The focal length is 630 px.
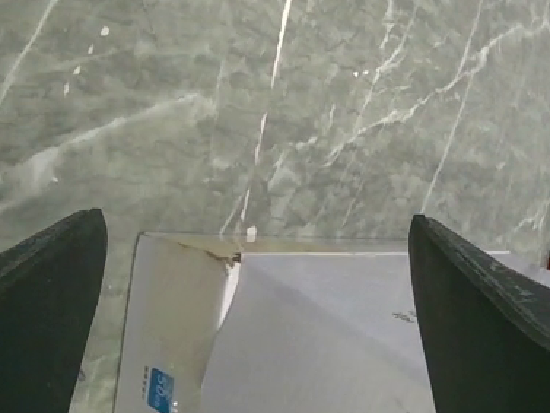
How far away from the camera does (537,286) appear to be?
0.330ft

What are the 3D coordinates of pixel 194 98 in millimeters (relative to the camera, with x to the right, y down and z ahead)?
(-37, -51, 291)

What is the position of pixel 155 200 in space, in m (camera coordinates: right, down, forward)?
(-0.053, -0.003, 0.282)

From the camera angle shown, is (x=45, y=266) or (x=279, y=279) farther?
(x=279, y=279)

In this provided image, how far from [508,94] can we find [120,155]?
0.395 m

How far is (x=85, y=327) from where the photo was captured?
0.138 m

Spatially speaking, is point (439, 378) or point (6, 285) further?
point (439, 378)

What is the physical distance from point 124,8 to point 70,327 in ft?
0.554

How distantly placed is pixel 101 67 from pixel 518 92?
426mm

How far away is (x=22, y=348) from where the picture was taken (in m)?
0.104

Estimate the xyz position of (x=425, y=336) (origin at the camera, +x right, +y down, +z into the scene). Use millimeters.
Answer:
(31, 27, 133)

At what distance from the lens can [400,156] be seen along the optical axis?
42.7 cm

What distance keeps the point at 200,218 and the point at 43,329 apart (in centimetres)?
19.1

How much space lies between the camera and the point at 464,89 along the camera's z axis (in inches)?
18.99

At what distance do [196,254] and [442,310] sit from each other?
0.466ft

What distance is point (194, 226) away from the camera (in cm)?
30.2

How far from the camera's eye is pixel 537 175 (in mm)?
613

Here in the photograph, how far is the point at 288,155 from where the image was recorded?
0.344m

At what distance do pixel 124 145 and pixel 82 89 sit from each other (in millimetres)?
30

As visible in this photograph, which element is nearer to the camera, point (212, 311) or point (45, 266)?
point (45, 266)

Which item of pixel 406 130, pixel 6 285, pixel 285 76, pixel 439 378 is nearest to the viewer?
pixel 6 285

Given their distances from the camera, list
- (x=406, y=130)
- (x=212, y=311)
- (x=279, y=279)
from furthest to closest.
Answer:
1. (x=406, y=130)
2. (x=212, y=311)
3. (x=279, y=279)

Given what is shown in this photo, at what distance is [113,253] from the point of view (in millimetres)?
270
